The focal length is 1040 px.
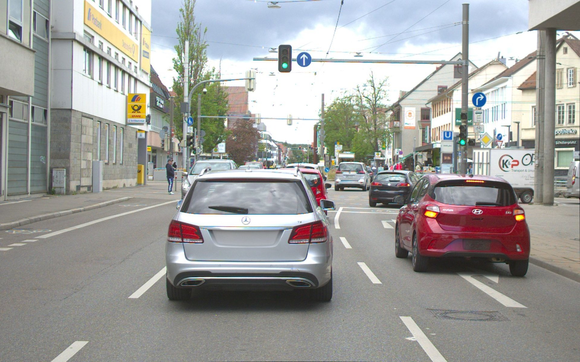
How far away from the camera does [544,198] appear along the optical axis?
1679 inches

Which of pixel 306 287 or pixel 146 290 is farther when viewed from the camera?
pixel 146 290

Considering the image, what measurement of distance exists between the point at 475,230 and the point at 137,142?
4484 cm

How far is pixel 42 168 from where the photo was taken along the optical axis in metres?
39.9

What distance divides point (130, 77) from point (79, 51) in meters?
12.3

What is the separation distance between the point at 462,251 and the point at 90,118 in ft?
105

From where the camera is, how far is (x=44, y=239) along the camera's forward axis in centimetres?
2082

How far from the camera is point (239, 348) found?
870 centimetres

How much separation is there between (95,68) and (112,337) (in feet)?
124

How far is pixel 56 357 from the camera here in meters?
8.28

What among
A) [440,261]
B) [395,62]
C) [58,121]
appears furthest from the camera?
[58,121]

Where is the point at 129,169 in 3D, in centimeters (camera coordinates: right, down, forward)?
(-846, -43, 5524)

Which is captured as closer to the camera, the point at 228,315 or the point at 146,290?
the point at 228,315

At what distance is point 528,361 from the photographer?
856cm

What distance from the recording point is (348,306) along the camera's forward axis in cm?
1140

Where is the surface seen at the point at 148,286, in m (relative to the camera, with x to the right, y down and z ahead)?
(-1.77, 1.37, 13.10)

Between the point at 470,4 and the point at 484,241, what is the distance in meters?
26.4

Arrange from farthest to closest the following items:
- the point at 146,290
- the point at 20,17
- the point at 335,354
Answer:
the point at 20,17, the point at 146,290, the point at 335,354

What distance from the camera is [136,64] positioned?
5696 cm

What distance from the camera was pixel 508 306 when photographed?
12.0m

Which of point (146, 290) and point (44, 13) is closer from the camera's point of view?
point (146, 290)

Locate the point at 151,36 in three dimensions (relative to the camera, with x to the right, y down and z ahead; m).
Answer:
(-8.22, -8.44, 62.15)

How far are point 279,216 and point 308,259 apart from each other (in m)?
0.52
